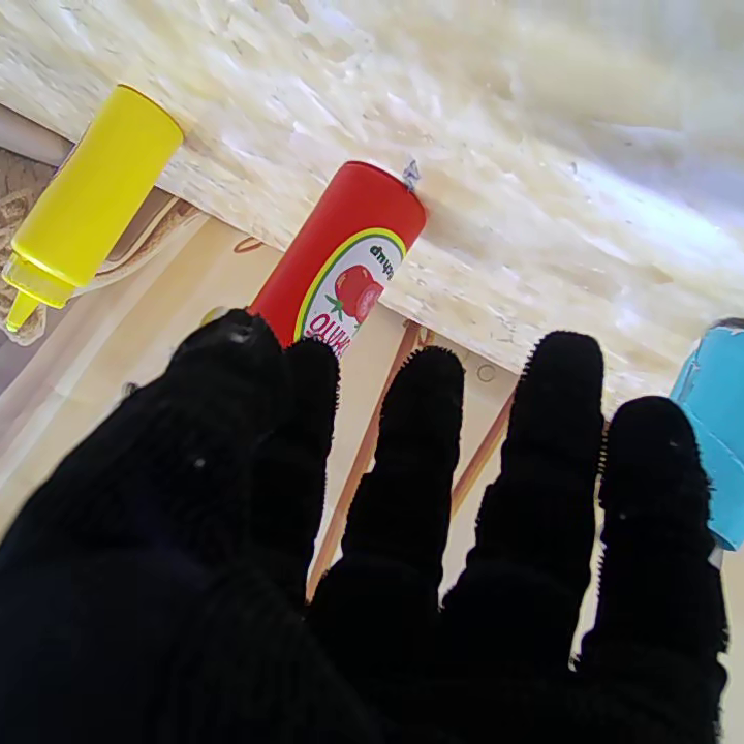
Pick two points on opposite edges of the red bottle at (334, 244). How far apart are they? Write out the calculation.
Physical size ~ 4.4 cm
Edges: (303, 224), (390, 280)
Size in the image = sqrt((390 - 303)**2 + (280 - 224)**2) = 103 px
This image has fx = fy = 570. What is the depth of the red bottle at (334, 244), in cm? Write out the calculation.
Distance = focal length * physical size / size in the image = 570 * 4.4 / 103 = 24.3 cm
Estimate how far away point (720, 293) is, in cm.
18.0
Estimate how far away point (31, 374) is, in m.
0.512
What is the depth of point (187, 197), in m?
0.511
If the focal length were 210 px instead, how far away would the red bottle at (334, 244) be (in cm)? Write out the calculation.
Distance = focal length * physical size / size in the image = 210 * 4.4 / 103 = 9.0 cm
